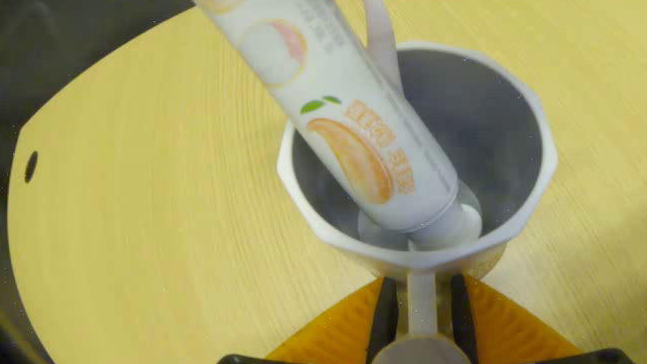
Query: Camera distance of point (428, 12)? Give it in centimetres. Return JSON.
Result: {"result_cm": 24.5}
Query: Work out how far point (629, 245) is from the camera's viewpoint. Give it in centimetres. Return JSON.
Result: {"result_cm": 13.4}
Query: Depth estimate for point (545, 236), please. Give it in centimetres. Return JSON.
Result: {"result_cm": 15.6}
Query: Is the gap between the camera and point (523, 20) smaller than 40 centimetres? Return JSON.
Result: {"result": true}
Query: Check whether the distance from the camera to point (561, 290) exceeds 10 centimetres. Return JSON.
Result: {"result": true}
